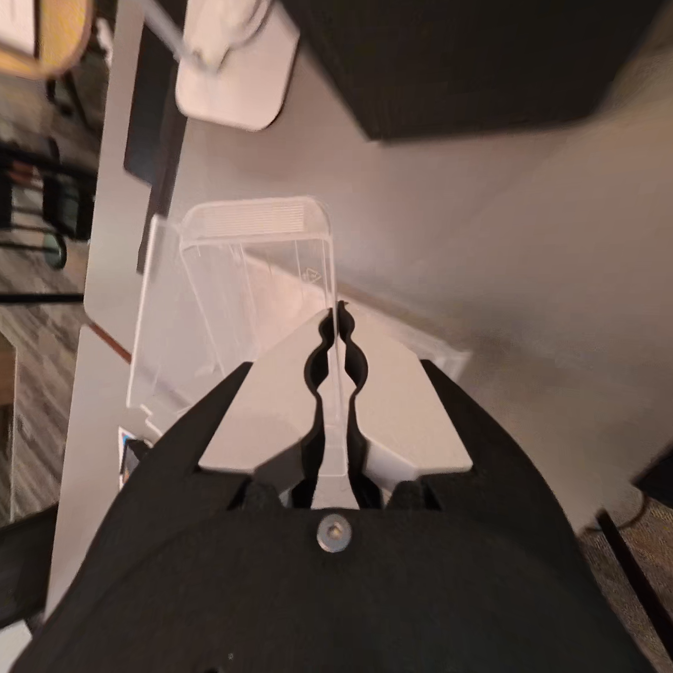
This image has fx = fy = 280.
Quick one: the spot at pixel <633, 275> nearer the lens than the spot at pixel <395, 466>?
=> No.
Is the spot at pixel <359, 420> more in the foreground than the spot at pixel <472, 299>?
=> Yes.
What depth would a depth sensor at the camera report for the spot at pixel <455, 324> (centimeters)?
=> 25.5
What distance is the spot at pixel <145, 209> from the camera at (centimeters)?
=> 41.8
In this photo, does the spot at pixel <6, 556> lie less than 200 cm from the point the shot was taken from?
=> Yes.
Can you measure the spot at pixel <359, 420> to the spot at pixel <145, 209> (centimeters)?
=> 49.6
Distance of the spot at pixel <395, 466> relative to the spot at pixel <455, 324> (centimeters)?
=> 21.6
